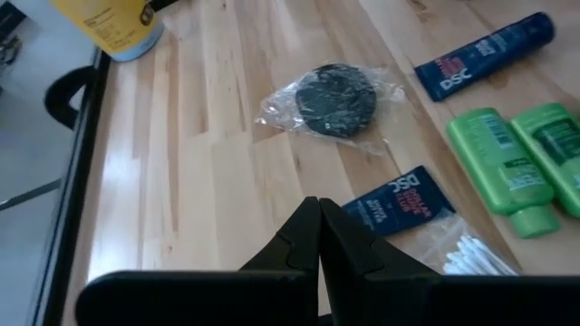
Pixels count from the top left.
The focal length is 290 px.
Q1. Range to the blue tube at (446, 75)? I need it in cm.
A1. 26.4

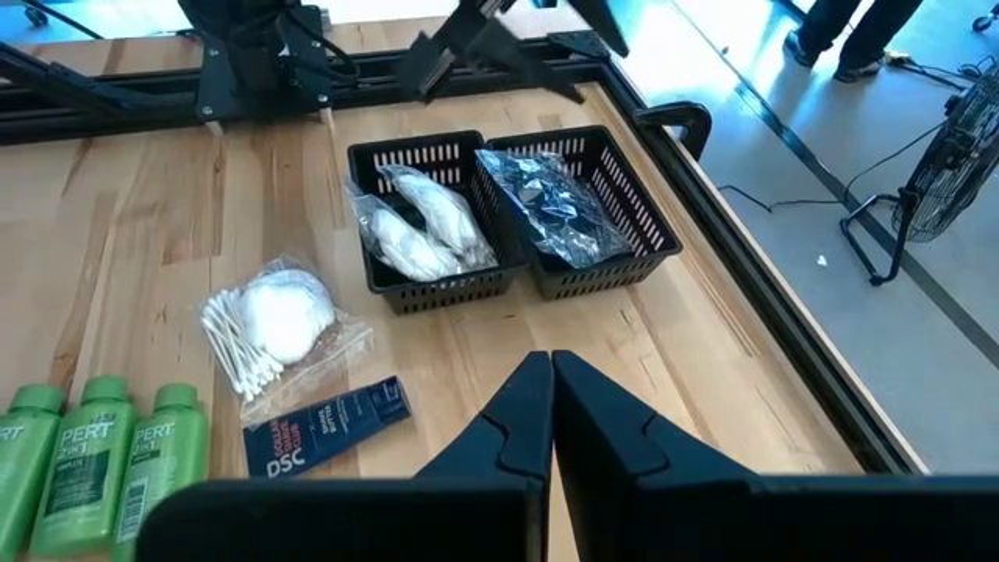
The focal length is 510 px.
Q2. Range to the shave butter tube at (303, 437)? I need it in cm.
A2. 30.9

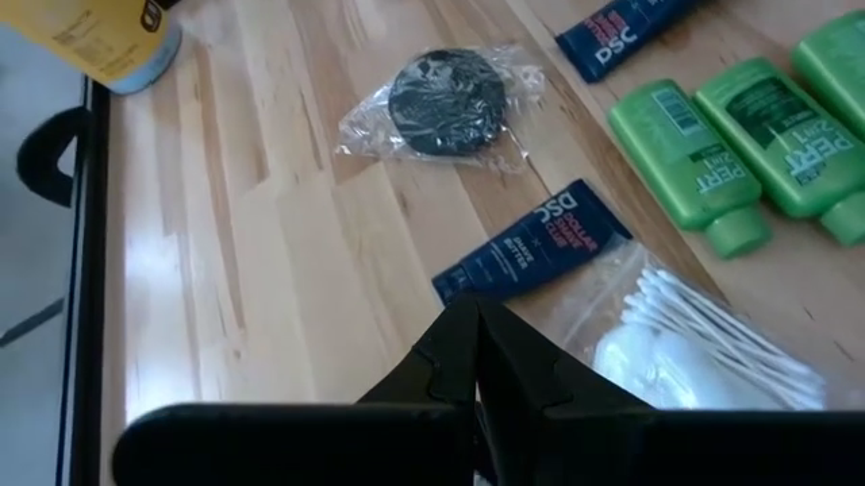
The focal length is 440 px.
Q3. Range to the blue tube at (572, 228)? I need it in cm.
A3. 23.1

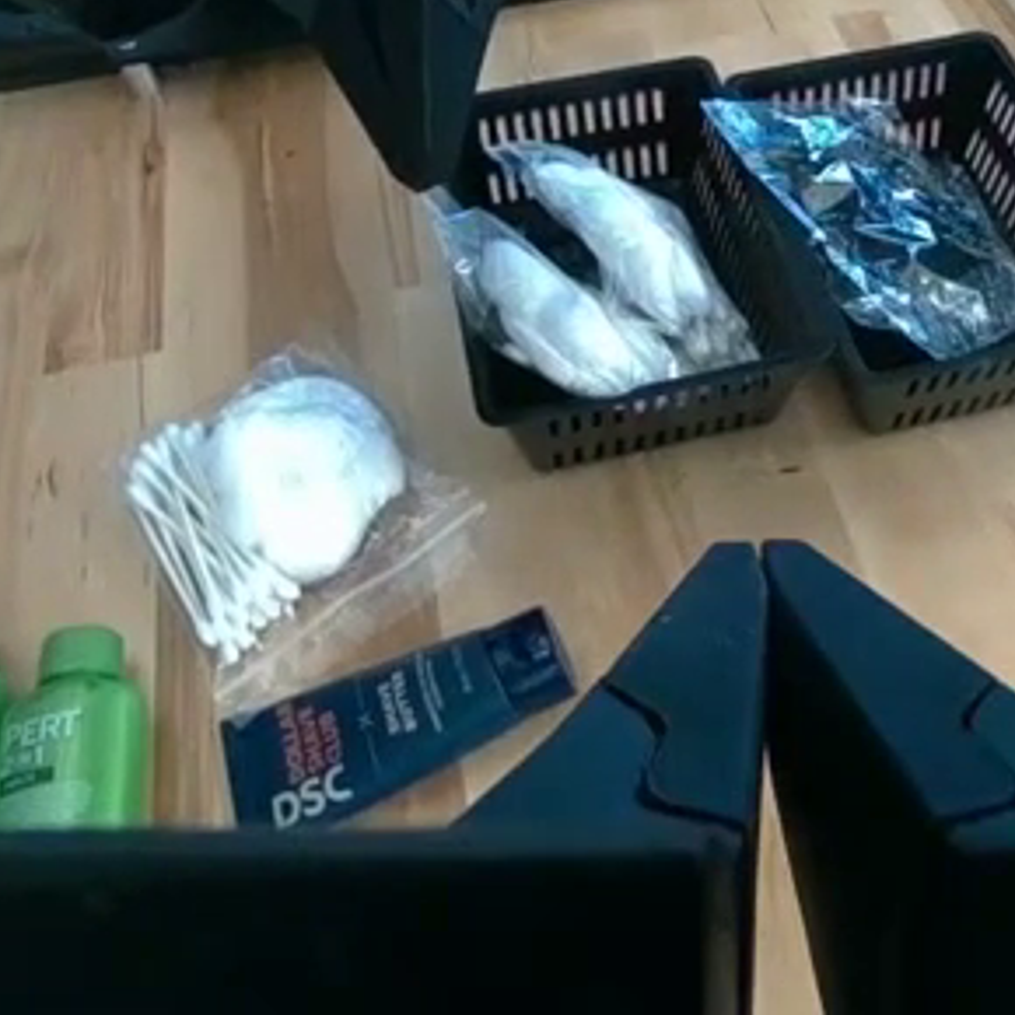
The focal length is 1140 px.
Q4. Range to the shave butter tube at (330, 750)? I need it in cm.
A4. 32.0

